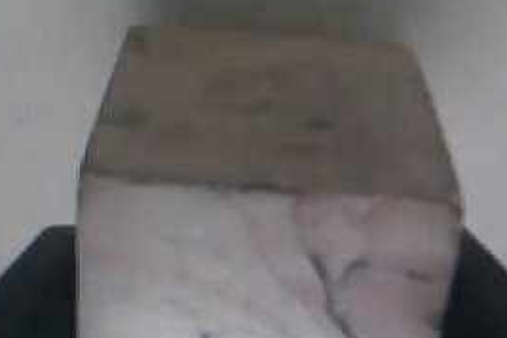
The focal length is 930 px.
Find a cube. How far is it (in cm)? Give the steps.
Pixel: (270, 206)
Endpoints: (78, 231), (454, 264)
Span in the image = sqrt((454 - 78)^2 + (264 - 231)^2) = 377 px
Physical span: about 3.9 cm
Distance from the camera = focal length * physical span / span in the image = 930 * 3.9 / 377 = 9.6 cm
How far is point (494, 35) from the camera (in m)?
0.146
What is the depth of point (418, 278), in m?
0.096
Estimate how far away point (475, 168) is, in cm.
15.1
